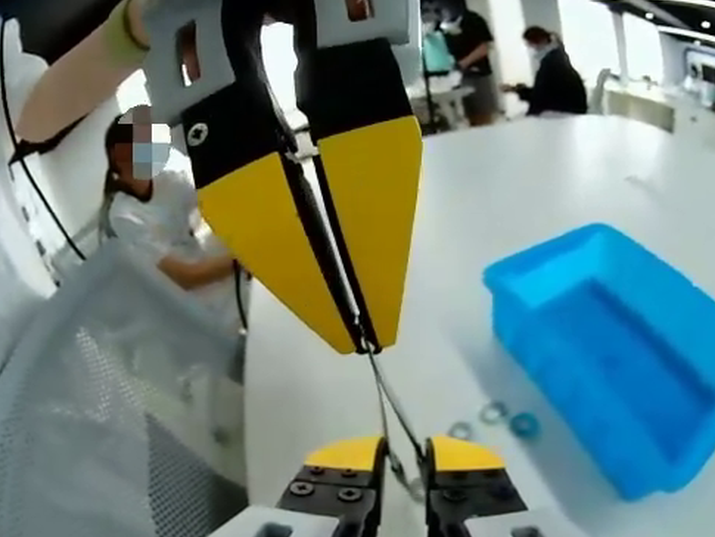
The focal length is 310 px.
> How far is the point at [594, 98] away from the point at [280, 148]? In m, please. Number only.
2.162
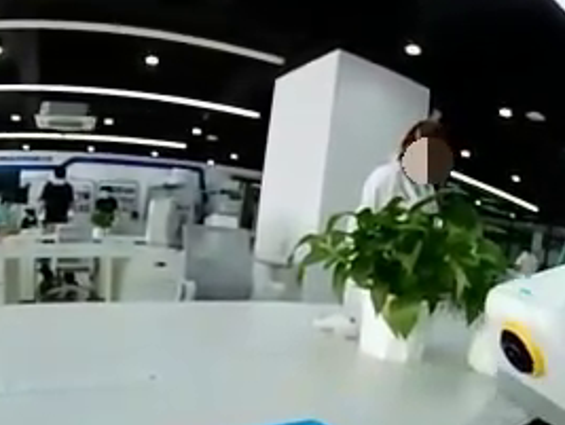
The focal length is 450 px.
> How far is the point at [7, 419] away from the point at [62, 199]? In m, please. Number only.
5.053
